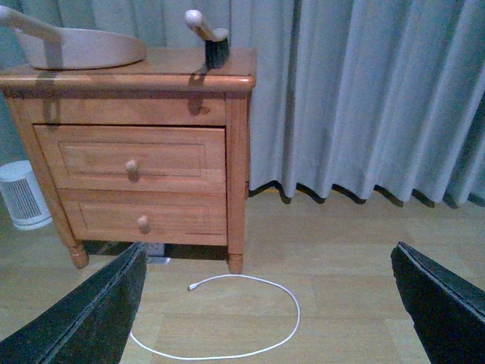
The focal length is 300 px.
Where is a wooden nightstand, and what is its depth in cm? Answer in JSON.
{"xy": [137, 148], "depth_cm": 59.4}
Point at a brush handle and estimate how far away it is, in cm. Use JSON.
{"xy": [44, 30], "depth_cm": 48.6}
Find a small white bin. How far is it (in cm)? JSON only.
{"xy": [29, 212], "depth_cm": 96.2}
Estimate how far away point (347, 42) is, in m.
0.81
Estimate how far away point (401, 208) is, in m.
1.07
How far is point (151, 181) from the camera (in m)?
0.63
